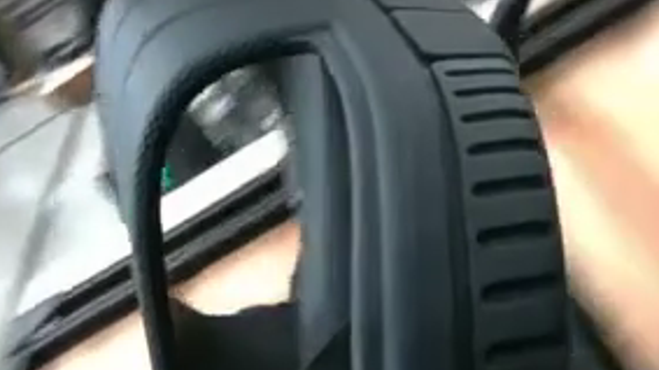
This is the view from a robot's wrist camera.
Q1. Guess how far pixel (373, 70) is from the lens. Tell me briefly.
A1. From where the picture was taken, pixel (373, 70) is about 7.9 cm away.

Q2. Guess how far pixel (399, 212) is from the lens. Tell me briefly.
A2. From where the picture was taken, pixel (399, 212) is about 7.0 cm away.

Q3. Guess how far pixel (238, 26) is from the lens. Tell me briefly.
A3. From where the picture was taken, pixel (238, 26) is about 9.5 cm away.

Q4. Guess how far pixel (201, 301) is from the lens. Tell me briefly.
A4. From where the picture was taken, pixel (201, 301) is about 66.4 cm away.

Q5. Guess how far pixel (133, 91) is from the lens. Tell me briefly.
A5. From where the picture was taken, pixel (133, 91) is about 10.6 cm away.

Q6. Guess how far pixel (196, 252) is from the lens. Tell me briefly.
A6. From where the picture was taken, pixel (196, 252) is about 70.5 cm away.

